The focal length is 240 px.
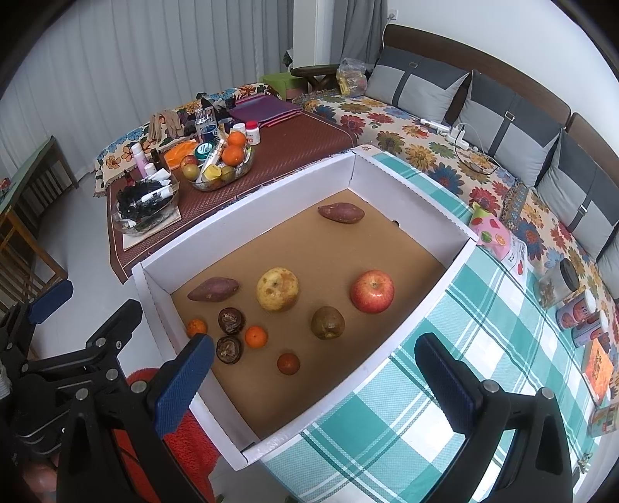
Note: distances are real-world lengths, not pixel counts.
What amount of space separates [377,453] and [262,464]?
0.165m

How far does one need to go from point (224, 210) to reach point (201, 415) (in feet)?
0.969

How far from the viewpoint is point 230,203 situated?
0.650 m

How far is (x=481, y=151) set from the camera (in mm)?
899

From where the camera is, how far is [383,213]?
493 mm

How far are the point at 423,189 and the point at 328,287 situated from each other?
0.393 m

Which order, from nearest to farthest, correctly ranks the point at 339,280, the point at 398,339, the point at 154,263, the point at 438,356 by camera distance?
the point at 438,356
the point at 398,339
the point at 154,263
the point at 339,280

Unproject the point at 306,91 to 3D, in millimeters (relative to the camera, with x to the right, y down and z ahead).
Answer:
(-43, -1158, 1271)

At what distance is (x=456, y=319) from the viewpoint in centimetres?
37.2

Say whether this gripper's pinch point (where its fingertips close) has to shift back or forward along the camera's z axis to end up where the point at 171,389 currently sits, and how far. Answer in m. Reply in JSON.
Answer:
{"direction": "back", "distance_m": 0.060}

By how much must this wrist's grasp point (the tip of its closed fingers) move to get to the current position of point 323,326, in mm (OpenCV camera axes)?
(13, 46, 191)

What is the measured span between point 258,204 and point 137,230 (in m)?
0.396

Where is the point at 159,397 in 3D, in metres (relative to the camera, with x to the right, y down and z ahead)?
(-0.054, 0.046, 0.062)

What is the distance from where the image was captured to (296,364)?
0.311 m

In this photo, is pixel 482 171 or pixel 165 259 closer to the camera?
pixel 165 259

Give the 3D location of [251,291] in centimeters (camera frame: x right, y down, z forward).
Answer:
(-10.3, 4.2, 38.7)

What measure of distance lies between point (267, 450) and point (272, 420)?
0.101 meters

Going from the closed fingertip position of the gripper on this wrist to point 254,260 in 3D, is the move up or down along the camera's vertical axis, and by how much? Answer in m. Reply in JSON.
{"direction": "up", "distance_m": 0.046}

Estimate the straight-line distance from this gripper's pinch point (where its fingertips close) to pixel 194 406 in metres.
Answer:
0.185

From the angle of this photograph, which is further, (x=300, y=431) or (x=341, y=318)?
(x=341, y=318)

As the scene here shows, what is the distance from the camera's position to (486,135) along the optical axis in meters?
0.834

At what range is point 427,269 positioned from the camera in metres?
0.424

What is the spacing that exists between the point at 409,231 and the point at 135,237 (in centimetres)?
70.9

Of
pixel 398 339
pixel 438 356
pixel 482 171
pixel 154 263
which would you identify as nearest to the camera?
pixel 438 356

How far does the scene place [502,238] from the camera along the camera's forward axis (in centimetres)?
42.6

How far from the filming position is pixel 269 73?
2246 mm

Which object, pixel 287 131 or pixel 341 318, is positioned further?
pixel 287 131
